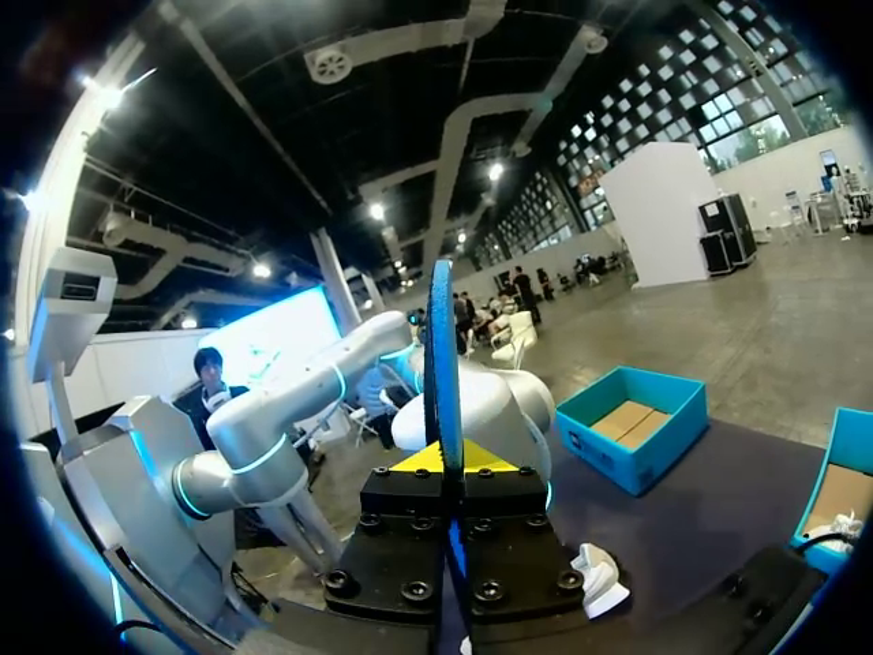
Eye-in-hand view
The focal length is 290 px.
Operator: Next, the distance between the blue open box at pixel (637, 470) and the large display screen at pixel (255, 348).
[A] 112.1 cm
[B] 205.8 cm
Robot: B
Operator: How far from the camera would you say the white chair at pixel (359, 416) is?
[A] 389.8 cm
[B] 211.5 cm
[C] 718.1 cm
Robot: A
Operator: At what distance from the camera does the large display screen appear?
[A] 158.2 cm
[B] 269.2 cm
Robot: A
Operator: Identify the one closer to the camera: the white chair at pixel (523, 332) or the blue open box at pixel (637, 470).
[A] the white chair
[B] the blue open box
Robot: B
